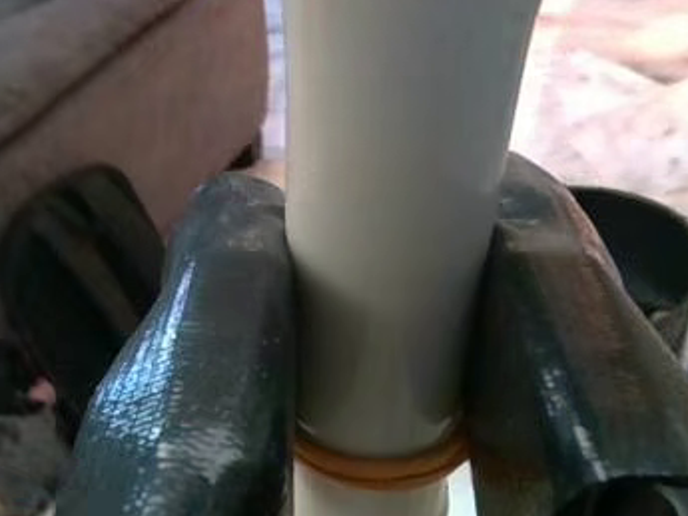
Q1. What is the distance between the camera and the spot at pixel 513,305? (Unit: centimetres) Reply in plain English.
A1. The range from the camera to the spot at pixel 513,305 is 7.2 centimetres.

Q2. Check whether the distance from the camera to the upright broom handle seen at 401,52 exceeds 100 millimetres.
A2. no

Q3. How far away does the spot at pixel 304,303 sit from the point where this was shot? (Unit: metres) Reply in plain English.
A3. Relative to the camera, the spot at pixel 304,303 sits at a depth of 0.080 metres.

